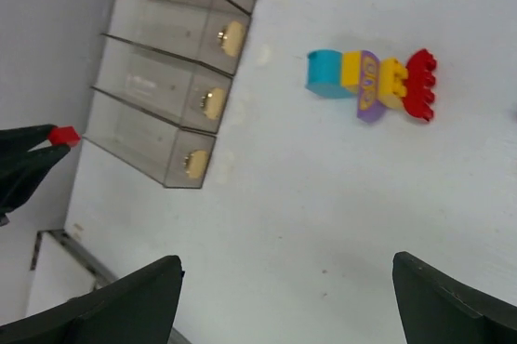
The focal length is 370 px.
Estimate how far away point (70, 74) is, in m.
0.690
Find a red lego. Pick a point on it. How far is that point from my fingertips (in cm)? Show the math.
Where the fingertips would meet: at (286, 261), depth ≈ 14.9 cm
Red lego: at (418, 99), depth ≈ 33.5 cm
Ahead = object depth − fingertip depth = 33.5 − 14.9 = 18.6 cm
Right of the fingertips ≈ 11.5 cm
Down from the fingertips ≈ -12.4 cm
Distance = √(ahead² + right² + down²) = √(18.6² + 11.5² + (-12.4)²) = 25.1 cm
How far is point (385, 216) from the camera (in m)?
0.388
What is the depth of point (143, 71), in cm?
57.8
